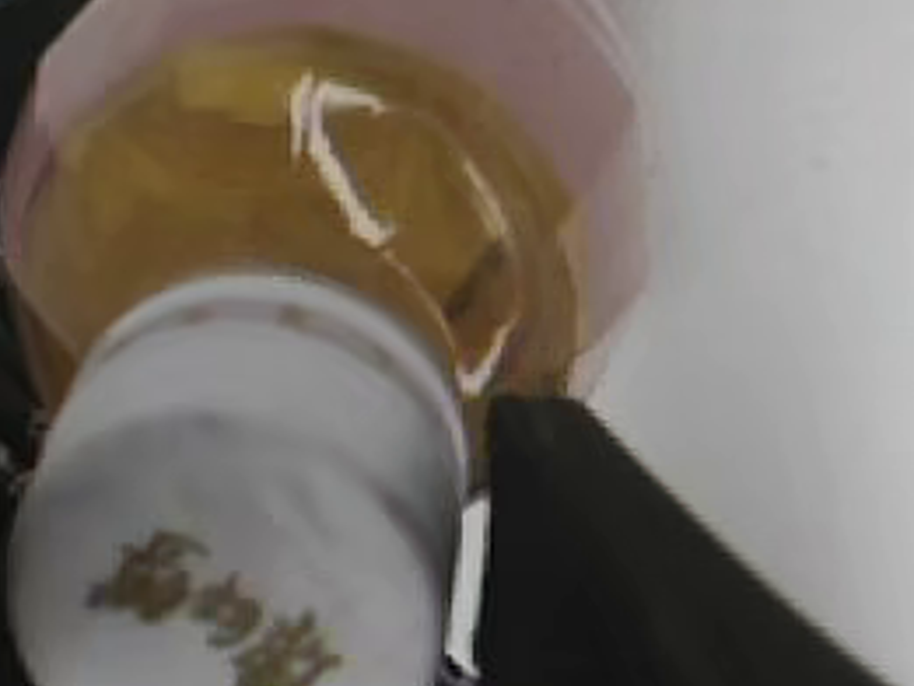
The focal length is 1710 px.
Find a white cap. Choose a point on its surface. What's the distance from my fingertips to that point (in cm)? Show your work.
Where the fingertips would meet: at (208, 531), depth ≈ 12.1 cm
White cap: at (236, 530), depth ≈ 10.4 cm
Forward = object depth − fingertip depth = 10.4 − 12.1 = -1.7 cm
Right of the fingertips ≈ 0.2 cm
Down from the fingertips ≈ -0.4 cm
Total distance = √(forward² + right² + down²) = √((-1.7)² + 0.2² + (-0.4)²) = 1.8 cm
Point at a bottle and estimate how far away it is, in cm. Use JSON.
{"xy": [323, 201], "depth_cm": 13.4}
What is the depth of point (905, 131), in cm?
30.1
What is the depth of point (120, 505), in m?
0.105
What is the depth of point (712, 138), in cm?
31.8
